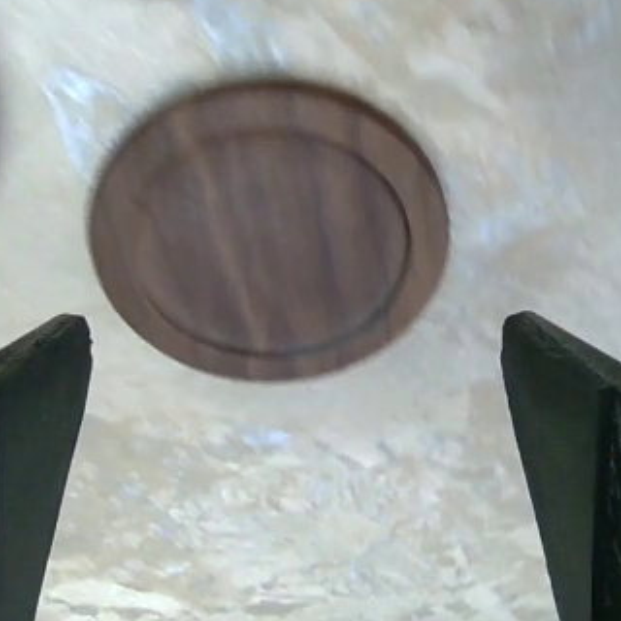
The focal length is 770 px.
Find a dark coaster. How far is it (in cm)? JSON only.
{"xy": [268, 229], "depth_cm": 18.8}
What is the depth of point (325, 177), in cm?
17.9
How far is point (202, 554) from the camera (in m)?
0.28
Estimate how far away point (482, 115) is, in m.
0.18
